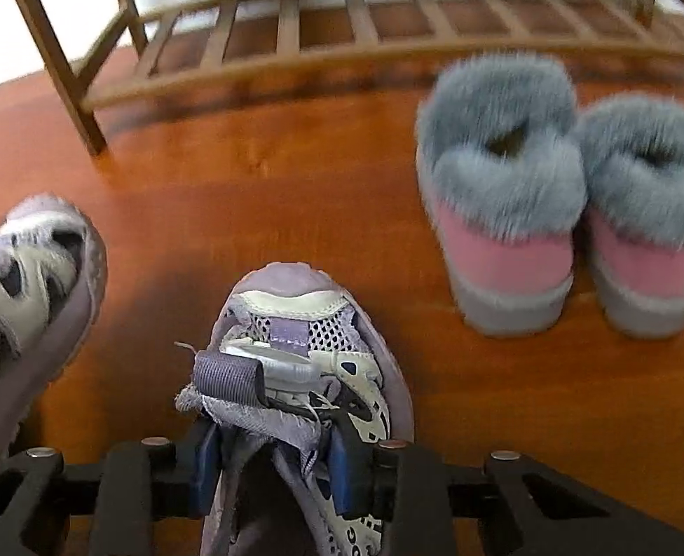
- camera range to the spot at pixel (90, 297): 199 millimeters
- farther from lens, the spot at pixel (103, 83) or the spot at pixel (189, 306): The spot at pixel (103, 83)
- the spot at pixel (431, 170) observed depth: 280 millimeters
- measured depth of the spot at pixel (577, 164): 224 millimeters
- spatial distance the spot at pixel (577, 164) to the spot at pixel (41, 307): 240 millimeters
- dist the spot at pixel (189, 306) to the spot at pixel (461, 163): 182 millimeters
